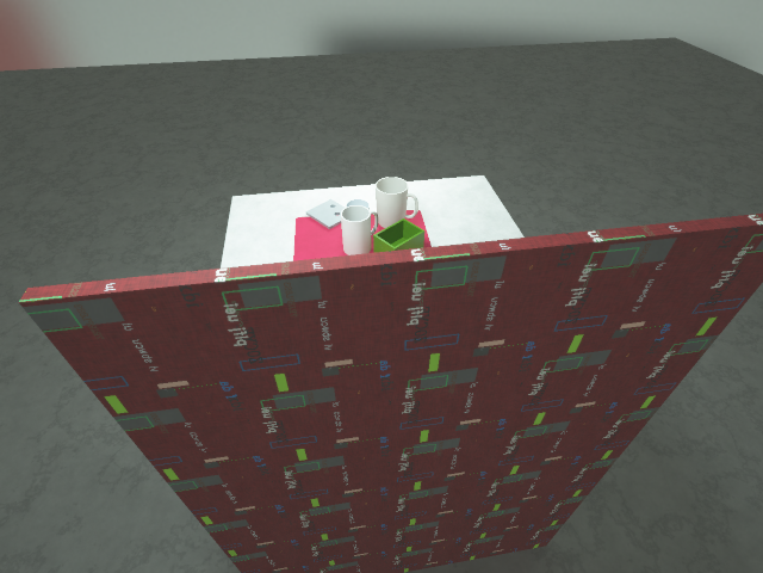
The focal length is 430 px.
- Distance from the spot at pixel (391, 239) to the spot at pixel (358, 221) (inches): 5
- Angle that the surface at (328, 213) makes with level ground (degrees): 2
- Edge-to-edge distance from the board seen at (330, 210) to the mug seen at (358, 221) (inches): 3
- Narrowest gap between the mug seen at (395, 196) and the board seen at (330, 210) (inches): 3
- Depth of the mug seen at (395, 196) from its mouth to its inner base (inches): 5
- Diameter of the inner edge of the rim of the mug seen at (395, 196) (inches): 3
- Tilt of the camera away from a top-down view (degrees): 46
